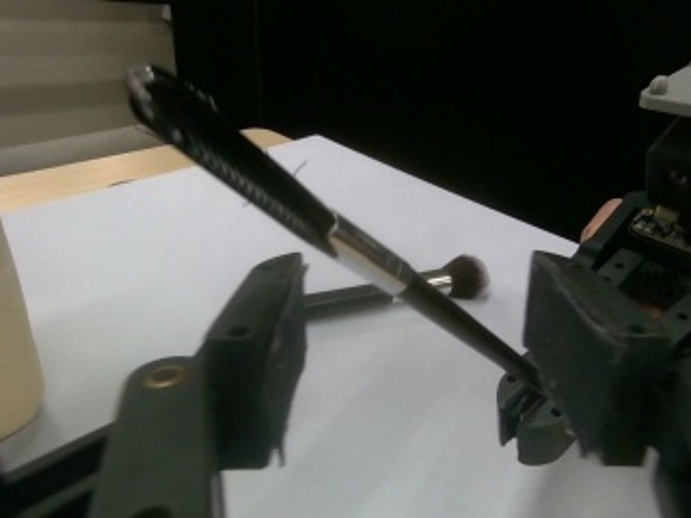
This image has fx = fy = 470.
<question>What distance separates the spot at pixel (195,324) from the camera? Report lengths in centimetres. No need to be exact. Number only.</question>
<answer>29</answer>
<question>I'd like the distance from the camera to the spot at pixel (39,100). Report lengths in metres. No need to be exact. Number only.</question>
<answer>1.37</answer>
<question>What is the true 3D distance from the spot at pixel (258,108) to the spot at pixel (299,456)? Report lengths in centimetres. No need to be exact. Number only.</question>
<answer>138</answer>
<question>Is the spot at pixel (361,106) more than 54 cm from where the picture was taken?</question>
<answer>yes</answer>
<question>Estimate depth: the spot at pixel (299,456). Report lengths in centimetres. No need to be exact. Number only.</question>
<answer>23</answer>
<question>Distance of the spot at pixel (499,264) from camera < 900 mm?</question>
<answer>yes</answer>
